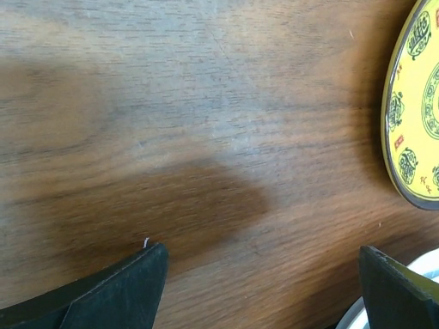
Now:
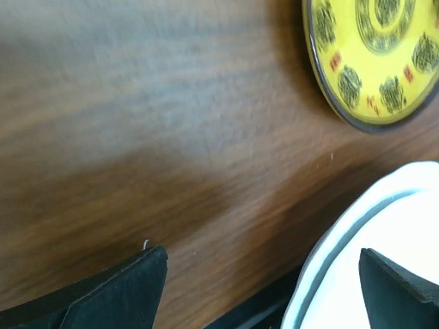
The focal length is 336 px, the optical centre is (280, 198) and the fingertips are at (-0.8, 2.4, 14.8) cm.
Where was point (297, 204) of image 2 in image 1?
[343, 264]
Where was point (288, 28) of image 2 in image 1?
[364, 110]
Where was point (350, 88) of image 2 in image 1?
[408, 165]
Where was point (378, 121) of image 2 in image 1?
[428, 197]
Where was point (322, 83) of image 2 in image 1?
[386, 160]
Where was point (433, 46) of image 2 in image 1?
out of view
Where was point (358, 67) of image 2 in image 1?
[417, 149]
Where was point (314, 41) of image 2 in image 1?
[387, 121]
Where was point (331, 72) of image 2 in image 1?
[394, 150]
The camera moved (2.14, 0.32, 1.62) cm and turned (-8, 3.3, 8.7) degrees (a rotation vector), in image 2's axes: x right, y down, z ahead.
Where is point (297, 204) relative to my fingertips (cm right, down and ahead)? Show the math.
Match in image 1: (343, 264)
Lens distortion: small
Without the rotation = (343, 264) rotated by (8, -3.3, -8.7) degrees = (328, 208)
Disparity in x = 328 − 297 = 31 px
Pixels from centre = 328 − 280 = 48 px
Depth = (focal length × move right − pixels from centre × move ahead) / disparity = (336 × 2.14 − 48 × 1.62) / 31 = (719.04 − 77.76) / 31 = 641.28 / 31 = 20.7 cm
Right of the camera = (x − centre x) × depth / focal length = (297 − 280) × 20.7 / 336 = 1.0 cm
Down from the camera = (y − centre y) × depth / focal length = (204 − 198) × 20.7 / 336 = 0.4 cm
Offset = (right, down, depth) − fingertips = (1.0, 0.4, 20.7) − (-0.8, 2.4, 14.8) = (1.8, -2.0, 5.9) cm
Would closing now pinch that exact spot? no
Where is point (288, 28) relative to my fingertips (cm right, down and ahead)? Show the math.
Match in image 1: (364, 110)
Lens distortion: small
Without the rotation = (364, 110) rotated by (8, -3.3, -8.7) degrees = (329, 48)
Disparity in x = 329 − 288 = 41 px
Pixels from centre = 329 − 280 = 49 px
Depth = (focal length × move right − pixels from centre × move ahead) / disparity = (336 × 2.14 − 49 × 1.62) / 41 = (719.04 − 79.38) / 41 = 639.66 / 41 = 15.6 cm
Right of the camera = (x − centre x) × depth / focal length = (288 − 280) × 15.6 / 336 = 0.4 cm
Down from the camera = (y − centre y) × depth / focal length = (28 − 198) × 15.6 / 336 = -7.9 cm
Offset = (right, down, depth) − fingertips = (0.4, -7.9, 15.6) − (-0.8, 2.4, 14.8) = (1.2, -10.3, 0.8) cm
Would closing now pinch that exact spot? no
